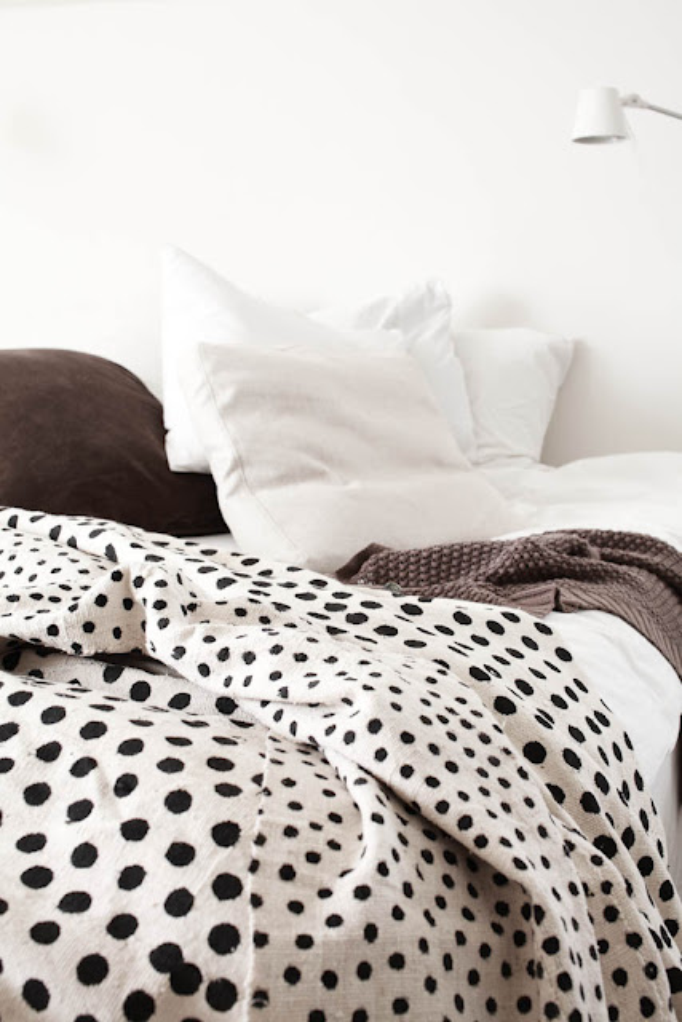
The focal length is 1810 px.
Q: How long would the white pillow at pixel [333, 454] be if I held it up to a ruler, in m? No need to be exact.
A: approx. 0.53 m
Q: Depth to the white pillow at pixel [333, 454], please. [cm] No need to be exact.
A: approx. 271 cm
